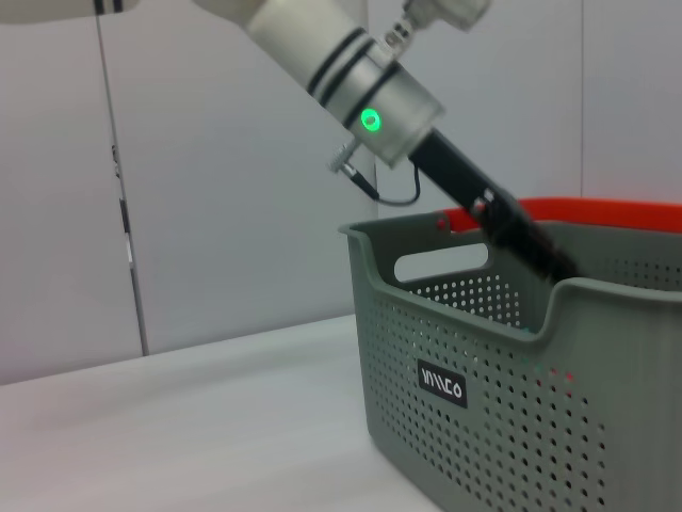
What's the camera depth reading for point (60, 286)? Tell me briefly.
Estimated at 33.4 in.

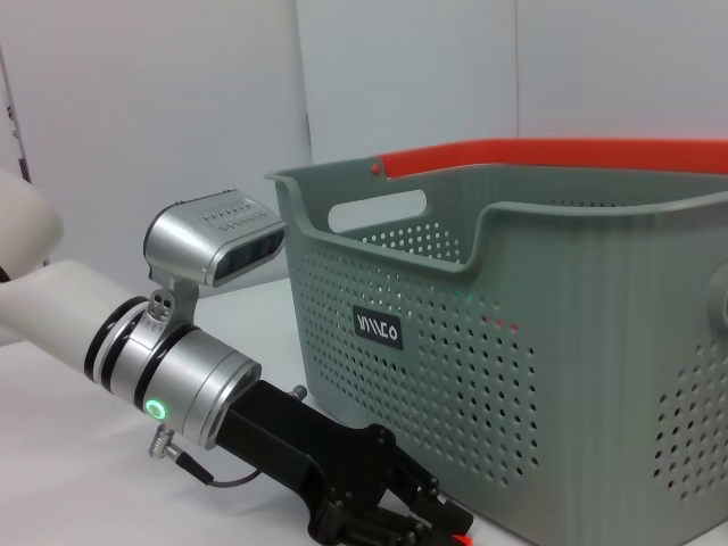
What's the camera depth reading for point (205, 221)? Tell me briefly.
Estimated at 15.5 in.

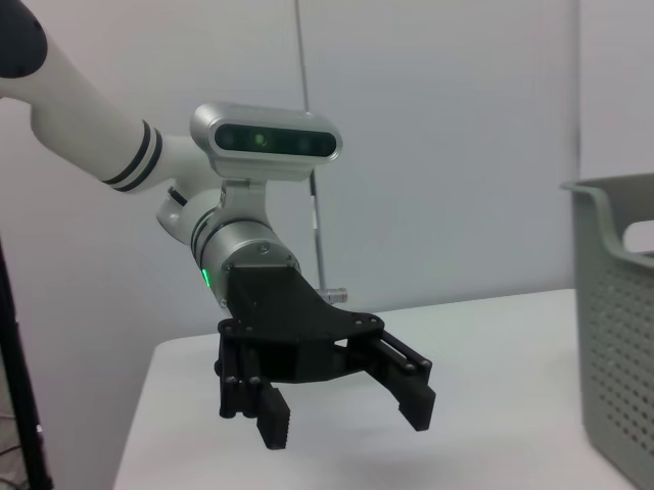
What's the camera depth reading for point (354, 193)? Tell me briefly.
Estimated at 32.9 in.

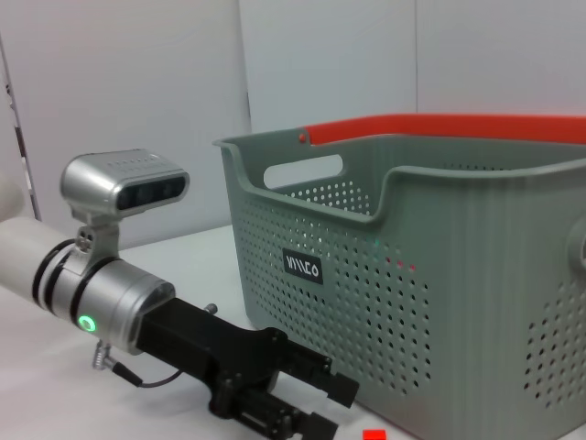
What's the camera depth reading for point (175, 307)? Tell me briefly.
Estimated at 16.0 in.

